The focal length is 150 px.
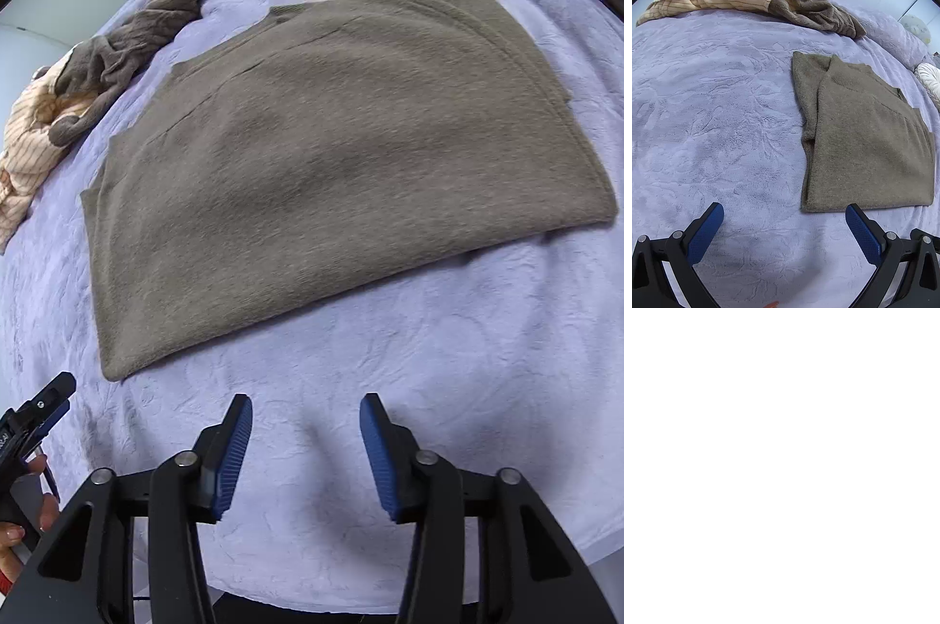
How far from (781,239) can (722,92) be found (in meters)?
0.194

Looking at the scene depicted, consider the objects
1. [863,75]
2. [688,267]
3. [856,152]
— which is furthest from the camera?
[863,75]

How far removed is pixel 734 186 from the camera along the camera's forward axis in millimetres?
143

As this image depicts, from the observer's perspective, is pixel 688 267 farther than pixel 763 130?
No

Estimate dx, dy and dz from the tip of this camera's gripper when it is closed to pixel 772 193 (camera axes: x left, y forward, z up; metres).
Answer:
(0.013, 0.023, -0.001)

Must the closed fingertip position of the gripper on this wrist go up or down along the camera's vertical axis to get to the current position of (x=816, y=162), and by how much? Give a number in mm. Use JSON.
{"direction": "up", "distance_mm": 31}

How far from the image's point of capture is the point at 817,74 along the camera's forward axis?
0.215 metres

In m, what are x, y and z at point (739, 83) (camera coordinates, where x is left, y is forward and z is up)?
(0.065, 0.178, 0.098)

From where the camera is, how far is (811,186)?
157mm

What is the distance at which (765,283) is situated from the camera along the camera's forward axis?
0.113 meters

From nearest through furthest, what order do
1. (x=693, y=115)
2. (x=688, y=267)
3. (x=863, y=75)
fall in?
(x=688, y=267) < (x=693, y=115) < (x=863, y=75)

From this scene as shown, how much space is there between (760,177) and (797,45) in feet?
0.841

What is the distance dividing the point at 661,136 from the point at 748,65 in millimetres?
160

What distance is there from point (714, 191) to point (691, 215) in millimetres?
38

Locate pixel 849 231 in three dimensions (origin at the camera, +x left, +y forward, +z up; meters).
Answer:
(-0.083, 0.155, -0.098)

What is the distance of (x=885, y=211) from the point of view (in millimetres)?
185

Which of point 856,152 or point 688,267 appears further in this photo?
point 856,152

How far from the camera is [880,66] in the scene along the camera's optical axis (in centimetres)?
32.1

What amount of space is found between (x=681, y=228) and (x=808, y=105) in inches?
8.49

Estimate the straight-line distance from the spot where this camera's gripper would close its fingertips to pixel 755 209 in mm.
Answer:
36

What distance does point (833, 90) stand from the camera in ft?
0.695

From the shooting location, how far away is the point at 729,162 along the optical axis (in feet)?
0.489

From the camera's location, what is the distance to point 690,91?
0.153 m

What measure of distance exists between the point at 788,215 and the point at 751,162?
0.235 feet

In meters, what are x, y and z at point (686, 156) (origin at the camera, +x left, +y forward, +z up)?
(0.111, 0.136, -0.002)

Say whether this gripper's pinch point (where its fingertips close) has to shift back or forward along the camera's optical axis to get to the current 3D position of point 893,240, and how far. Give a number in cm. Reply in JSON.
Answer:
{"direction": "back", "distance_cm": 7.4}

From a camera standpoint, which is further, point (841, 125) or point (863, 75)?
point (863, 75)
